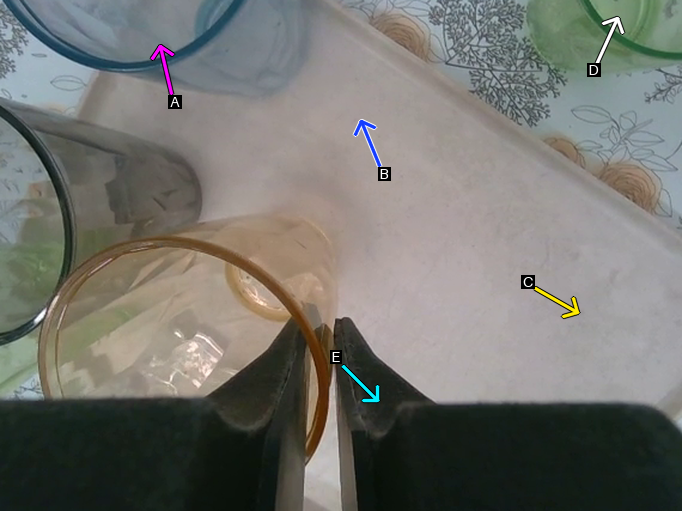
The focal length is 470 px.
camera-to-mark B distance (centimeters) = 26
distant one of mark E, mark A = mark A
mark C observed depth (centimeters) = 27
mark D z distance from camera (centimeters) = 24
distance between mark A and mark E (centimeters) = 23
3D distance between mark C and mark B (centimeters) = 16
